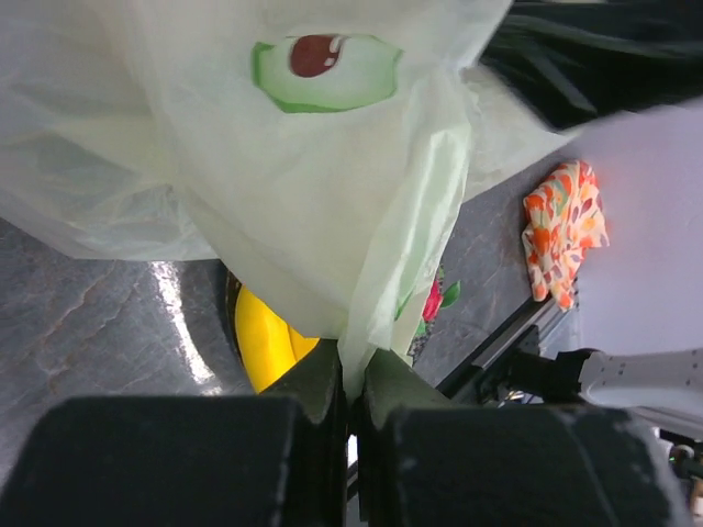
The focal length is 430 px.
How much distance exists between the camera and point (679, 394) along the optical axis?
0.451 m

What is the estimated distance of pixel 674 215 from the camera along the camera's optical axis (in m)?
0.730

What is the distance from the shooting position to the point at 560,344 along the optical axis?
86.1cm

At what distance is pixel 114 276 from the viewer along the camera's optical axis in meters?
0.283

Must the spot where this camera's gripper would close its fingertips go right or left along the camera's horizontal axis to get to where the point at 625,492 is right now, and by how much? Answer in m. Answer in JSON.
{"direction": "right", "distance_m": 0.020}

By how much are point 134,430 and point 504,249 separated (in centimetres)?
67.0

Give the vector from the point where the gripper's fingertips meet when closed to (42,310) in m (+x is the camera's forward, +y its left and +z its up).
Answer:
(0.107, 0.188, -0.009)

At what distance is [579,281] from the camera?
89.0cm

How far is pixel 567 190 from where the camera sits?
28.45 inches

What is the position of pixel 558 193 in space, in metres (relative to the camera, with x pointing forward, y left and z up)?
(0.701, -0.328, 0.116)

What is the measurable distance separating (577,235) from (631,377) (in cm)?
35.6

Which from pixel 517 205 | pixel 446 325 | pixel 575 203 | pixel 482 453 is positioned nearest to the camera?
pixel 482 453

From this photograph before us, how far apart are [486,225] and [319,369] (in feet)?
1.826

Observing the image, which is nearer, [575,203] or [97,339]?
[97,339]

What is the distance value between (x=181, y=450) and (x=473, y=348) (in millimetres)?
627

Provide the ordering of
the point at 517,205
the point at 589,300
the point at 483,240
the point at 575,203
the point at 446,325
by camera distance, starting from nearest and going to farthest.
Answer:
the point at 446,325, the point at 483,240, the point at 517,205, the point at 575,203, the point at 589,300

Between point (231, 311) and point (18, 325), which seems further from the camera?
point (231, 311)

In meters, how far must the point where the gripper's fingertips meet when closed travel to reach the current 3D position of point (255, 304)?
0.155

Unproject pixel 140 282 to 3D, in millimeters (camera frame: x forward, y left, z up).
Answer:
(294, 149, -12)

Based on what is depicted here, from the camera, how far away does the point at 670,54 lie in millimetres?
135

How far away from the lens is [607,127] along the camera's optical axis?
29.25 inches

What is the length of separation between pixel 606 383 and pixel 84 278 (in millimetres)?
575

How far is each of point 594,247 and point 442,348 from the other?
47.2cm

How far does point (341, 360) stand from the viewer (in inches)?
3.93

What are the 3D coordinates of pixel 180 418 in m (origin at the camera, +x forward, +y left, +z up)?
(0.033, 0.014, -0.012)

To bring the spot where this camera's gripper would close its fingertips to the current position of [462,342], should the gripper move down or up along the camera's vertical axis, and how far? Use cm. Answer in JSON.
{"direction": "down", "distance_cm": 8.9}
